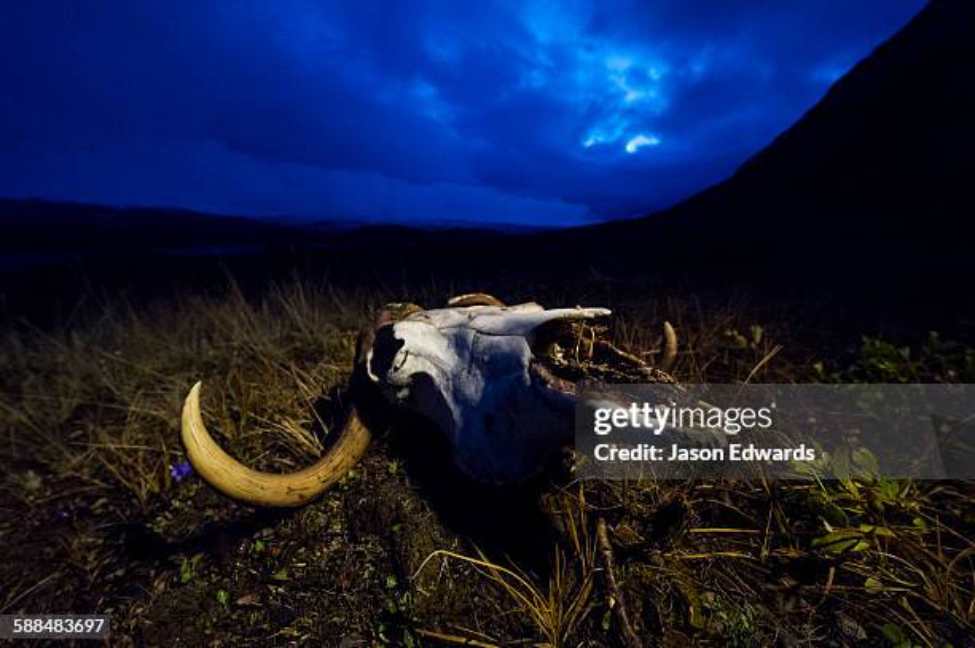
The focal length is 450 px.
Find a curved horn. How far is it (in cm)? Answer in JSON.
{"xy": [268, 483], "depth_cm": 53.7}
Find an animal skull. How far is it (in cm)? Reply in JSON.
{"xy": [440, 389], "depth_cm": 57.6}
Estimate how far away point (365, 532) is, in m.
0.580
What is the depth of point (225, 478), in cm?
50.6
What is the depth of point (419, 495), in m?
0.600
